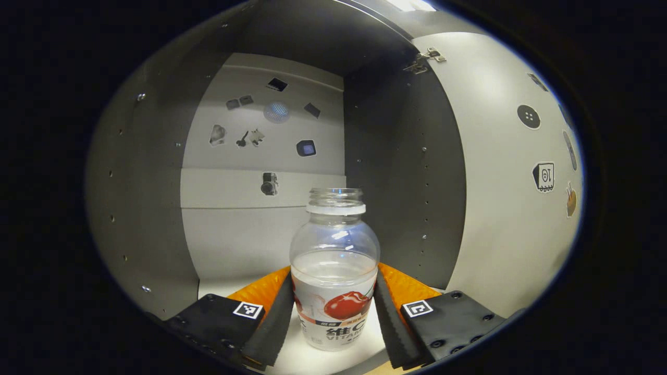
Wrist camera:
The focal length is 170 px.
[INFO] sensor-to-white shelf @ <230, 286> distance: 8.1 inches.
[INFO] sensor-to-spot at pixel <385, 270> distance: 4.6 inches.
[INFO] sensor-to-spot at pixel <255, 207> distance: 10.1 inches.
[INFO] sensor-to-spot at pixel <339, 174> distance: 13.9 inches.
[INFO] sensor-to-spot at pixel <271, 171> distance: 10.9 inches.
[INFO] sensor-to-spot at pixel <375, 153> distance: 12.0 inches.
[INFO] estimated depth of the spot at pixel <337, 291>: 3.3 inches.
